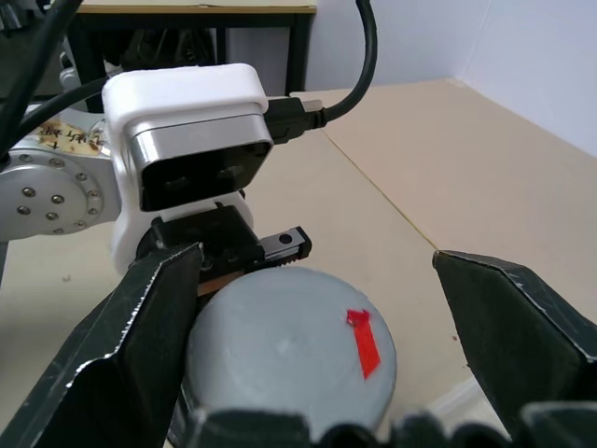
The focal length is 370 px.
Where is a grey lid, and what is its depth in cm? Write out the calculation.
Location: (272, 345)
Edge pixels: (196, 321), (395, 378)
Apparent span = √((395 - 196)² + (378 - 321)²) = 207 px
True span ≈ 4.8 cm
Depth = focal length × true span / apparent span = 370 × 4.8 / 207 = 8.6 cm
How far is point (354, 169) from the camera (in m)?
0.502
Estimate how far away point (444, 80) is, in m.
0.841
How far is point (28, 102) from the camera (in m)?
0.117
